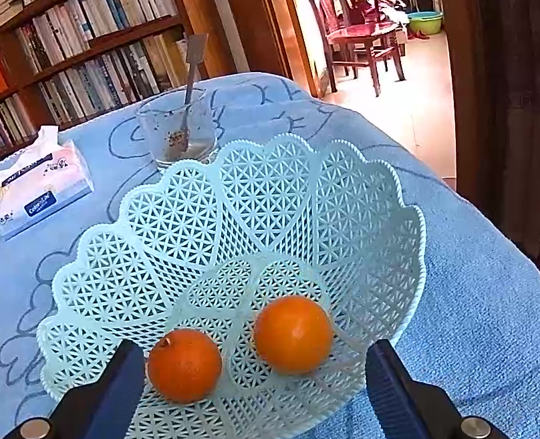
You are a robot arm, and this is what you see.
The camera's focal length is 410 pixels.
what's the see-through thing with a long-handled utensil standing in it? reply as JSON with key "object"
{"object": "glass cup"}
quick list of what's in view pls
A lattice basket holding two orange fruits, a tissue pack, a clear glass with a utensil in it, a blue tablecloth, bookshelves, a reddish wooden chair and a green basin in the background, plus the gripper fingers.
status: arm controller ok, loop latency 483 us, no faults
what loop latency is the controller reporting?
The controller reports a loop latency of 483 us.
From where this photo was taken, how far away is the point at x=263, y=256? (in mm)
273 mm.
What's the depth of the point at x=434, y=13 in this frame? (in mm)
3684 mm.
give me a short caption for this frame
Gripper over a fruit basket on a table
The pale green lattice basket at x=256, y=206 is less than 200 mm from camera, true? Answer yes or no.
No.
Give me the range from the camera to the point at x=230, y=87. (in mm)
523 mm.
